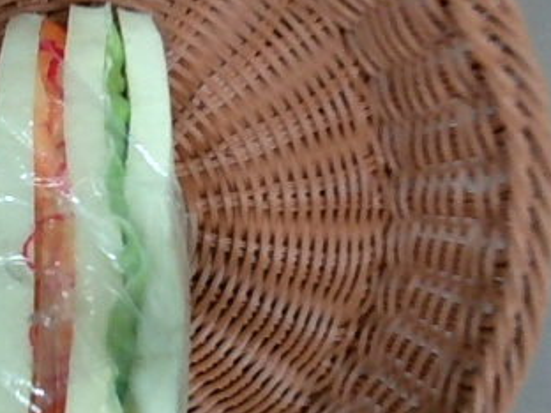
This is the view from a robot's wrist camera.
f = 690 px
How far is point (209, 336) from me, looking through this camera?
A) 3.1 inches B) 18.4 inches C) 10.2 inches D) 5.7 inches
C

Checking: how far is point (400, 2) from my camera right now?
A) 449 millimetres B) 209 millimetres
B

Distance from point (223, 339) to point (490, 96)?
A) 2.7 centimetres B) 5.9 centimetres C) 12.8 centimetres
C

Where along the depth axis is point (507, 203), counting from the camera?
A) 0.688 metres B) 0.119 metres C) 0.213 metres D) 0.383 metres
C

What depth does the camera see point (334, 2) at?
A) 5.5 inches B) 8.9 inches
B

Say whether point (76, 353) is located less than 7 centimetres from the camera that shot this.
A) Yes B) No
B

